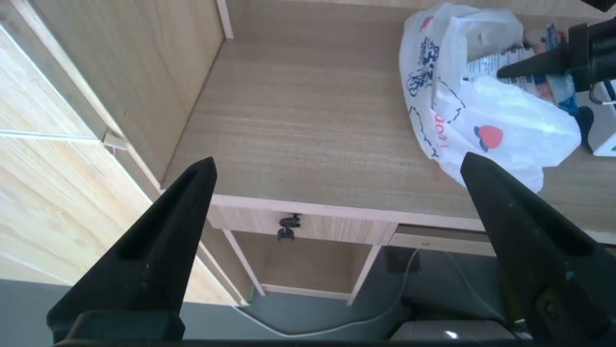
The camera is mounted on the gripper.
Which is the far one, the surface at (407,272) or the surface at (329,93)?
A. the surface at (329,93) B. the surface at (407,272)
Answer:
B
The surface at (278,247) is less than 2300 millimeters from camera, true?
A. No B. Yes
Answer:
B
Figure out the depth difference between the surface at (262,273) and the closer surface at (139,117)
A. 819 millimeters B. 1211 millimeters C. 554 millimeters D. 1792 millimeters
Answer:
C
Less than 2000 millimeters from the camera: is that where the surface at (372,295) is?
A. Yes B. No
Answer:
A
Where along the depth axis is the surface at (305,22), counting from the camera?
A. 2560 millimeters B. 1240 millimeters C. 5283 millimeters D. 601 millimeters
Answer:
D
